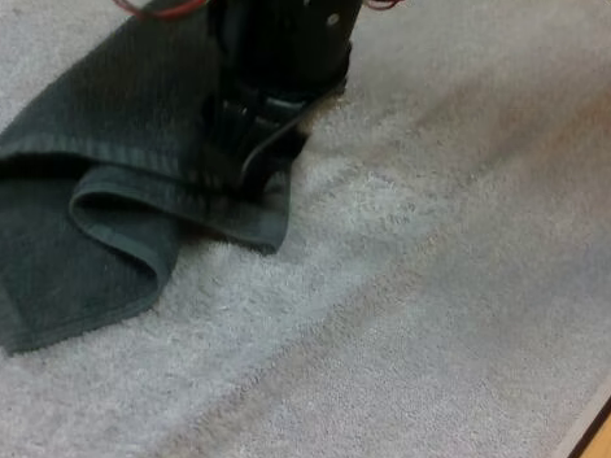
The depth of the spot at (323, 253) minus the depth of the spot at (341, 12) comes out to 8 cm.
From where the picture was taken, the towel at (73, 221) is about 41 cm away.
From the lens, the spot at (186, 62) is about 46 cm away.
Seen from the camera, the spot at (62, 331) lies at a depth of 38 cm.
